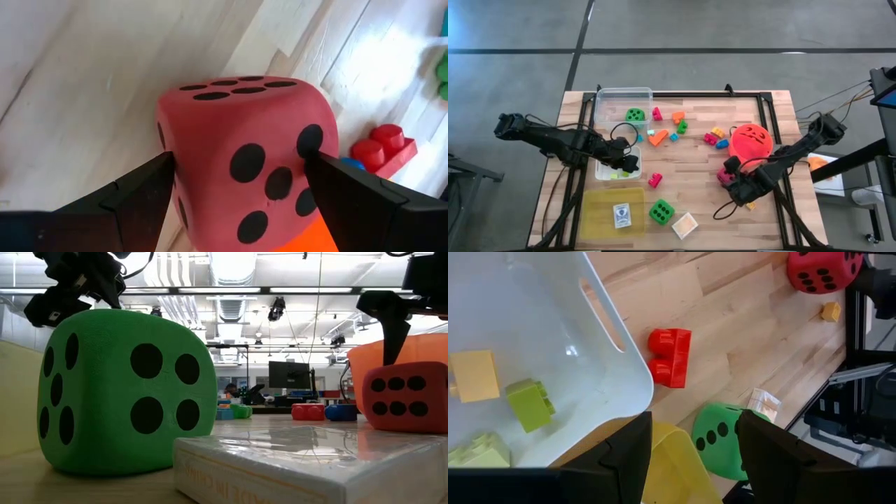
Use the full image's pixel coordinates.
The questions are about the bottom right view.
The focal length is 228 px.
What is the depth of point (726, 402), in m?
0.347
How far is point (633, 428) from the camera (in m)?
0.085
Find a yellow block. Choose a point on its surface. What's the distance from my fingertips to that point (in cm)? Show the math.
Where the fingertips would meet: at (694, 419), depth ~ 11.0 cm
Yellow block: at (474, 374), depth ~ 14.5 cm
Forward = object depth - fingertip depth = 14.5 - 11.0 = 3.5 cm
Right of the fingertips ~ -13.9 cm
Down from the fingertips ~ -2.2 cm
Total distance = sqrt(forward**2 + right**2 + down**2) = sqrt(3.5**2 + (-13.9)**2 + (-2.2)**2) = 14.5 cm
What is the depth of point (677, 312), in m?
0.267
